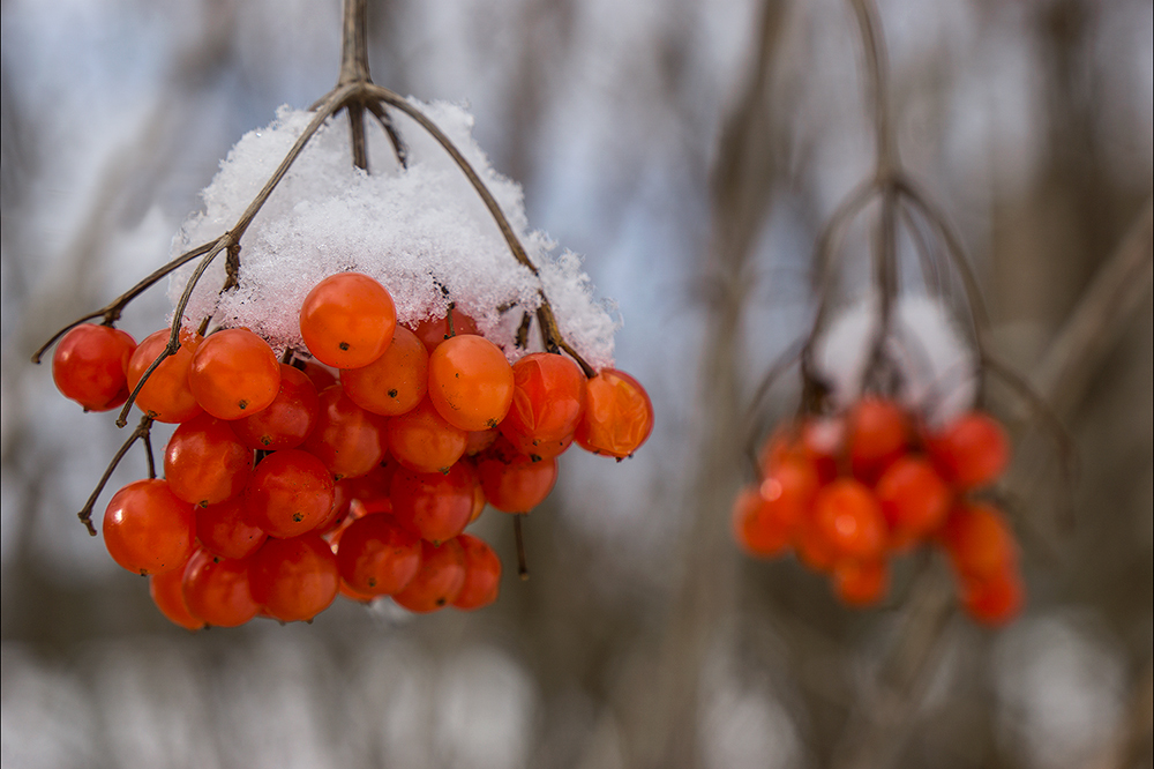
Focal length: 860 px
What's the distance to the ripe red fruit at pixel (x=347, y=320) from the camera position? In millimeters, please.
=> 78 millimeters
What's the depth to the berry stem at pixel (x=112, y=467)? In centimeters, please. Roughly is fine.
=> 8 centimeters
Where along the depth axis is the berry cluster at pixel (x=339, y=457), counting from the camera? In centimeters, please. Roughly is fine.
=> 8 centimeters
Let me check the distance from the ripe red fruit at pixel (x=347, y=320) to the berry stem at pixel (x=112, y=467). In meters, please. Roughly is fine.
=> 0.03 meters
